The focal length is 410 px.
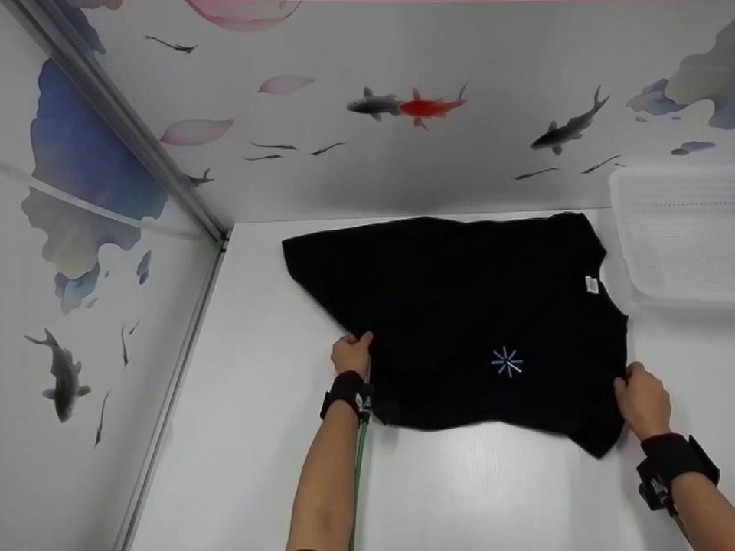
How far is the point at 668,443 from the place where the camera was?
0.462 metres

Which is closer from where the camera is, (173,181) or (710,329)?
(710,329)

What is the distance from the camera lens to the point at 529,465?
0.576m

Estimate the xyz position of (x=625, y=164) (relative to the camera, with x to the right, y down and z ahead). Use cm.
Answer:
(46.2, -19.8, 69.2)

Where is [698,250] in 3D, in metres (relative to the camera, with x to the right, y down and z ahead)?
(0.593, -0.045, 0.683)

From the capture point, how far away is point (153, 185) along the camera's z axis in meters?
0.790

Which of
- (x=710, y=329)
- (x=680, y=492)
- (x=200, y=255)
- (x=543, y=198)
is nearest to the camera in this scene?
(x=680, y=492)

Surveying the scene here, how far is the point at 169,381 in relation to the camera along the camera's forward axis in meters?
0.816

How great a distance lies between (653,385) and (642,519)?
0.180 meters

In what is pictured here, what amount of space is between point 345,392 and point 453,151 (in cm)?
45.0

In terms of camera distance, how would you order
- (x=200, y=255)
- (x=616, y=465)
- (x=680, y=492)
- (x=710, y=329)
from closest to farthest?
(x=680, y=492), (x=616, y=465), (x=710, y=329), (x=200, y=255)

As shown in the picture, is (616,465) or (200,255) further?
(200,255)

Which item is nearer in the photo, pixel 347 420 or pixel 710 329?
pixel 347 420

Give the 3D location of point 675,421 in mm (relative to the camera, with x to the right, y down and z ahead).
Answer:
(454, 216, 566)

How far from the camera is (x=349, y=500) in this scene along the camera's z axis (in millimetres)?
419

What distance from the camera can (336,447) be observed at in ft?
1.495

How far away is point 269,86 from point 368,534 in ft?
2.233

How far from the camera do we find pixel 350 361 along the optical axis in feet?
2.039

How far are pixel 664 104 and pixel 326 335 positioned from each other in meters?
0.669

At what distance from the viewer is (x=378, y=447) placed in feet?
2.095

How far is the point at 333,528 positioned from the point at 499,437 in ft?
1.064

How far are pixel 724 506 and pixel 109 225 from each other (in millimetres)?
896

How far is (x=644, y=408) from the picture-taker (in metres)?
0.506
